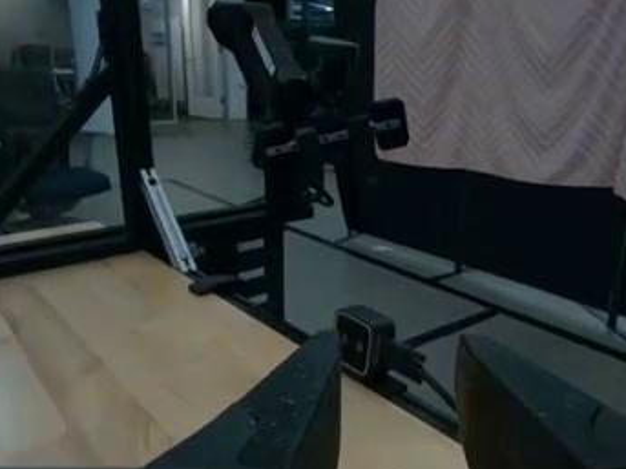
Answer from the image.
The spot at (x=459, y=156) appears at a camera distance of 2.52 meters.
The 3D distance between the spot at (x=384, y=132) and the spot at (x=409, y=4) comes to 1.92 meters.
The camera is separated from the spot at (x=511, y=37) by 2.27 meters.
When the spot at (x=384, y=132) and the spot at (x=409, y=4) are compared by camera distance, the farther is the spot at (x=409, y=4).
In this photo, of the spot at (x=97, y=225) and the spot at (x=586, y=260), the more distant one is the spot at (x=586, y=260).
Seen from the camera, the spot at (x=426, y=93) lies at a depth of 2.50 meters.
